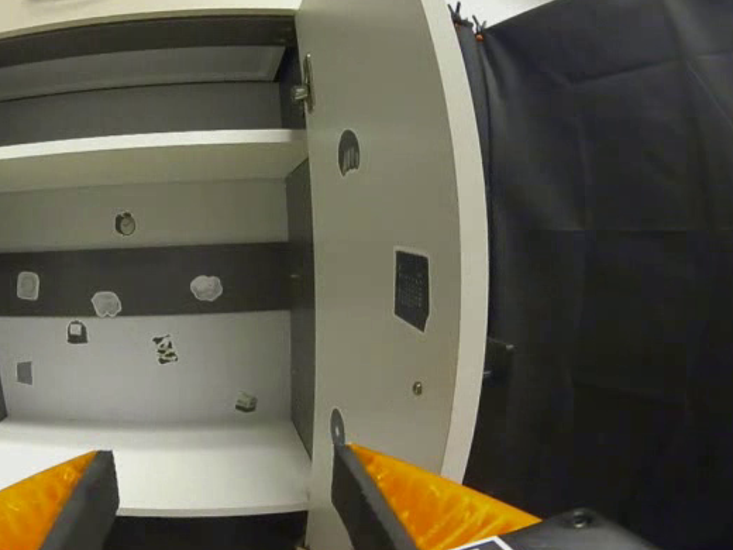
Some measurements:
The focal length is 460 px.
1. I want to know how far the spot at 102,365 is from the camera. Use inches. Leave out the unit.
24.8
2. What's the distance to the can at 321,160 from the camera position in inches? Leave out the unit.
Can not found.
3. Locate a cabinet and estimate the distance from the camera (inches).
114,100, 23.0in
4. In this image, is the spot at 248,396 over 72in away from the camera?
No.
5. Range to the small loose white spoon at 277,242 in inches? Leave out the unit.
Not in the image.
